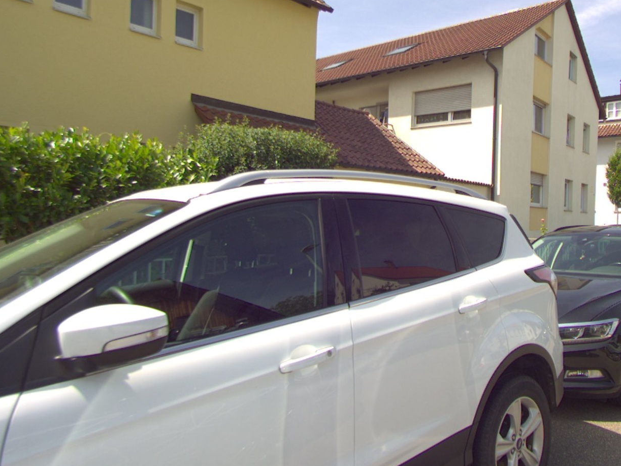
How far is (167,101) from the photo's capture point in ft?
32.9

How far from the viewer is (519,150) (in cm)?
1669

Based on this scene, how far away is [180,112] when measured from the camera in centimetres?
1018

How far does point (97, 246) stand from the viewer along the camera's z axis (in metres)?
1.64

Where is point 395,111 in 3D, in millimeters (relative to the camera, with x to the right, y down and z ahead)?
(3203, -4432, 18662)

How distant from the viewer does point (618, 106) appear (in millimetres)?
29682

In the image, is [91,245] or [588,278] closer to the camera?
[91,245]

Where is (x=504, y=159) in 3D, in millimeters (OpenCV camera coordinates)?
(6358, -2296, 15862)

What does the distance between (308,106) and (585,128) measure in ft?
55.0

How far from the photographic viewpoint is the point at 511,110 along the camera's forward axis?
16081mm

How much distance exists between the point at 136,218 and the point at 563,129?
842 inches

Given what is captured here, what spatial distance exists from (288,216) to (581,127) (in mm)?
23172

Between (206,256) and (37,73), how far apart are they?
7.10 meters

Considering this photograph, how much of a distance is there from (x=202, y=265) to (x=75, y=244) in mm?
1424

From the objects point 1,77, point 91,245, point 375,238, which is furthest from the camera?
point 1,77

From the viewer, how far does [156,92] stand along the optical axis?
9.88m

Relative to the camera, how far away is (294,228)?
2.02 meters

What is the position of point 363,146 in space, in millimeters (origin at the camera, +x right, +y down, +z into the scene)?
(1357, -2112, 12586)

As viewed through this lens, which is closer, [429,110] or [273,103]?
[273,103]

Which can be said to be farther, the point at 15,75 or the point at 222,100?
the point at 222,100

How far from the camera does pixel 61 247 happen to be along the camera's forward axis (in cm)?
170

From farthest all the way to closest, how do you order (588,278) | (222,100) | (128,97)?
1. (222,100)
2. (128,97)
3. (588,278)

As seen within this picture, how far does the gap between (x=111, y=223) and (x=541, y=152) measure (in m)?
19.1
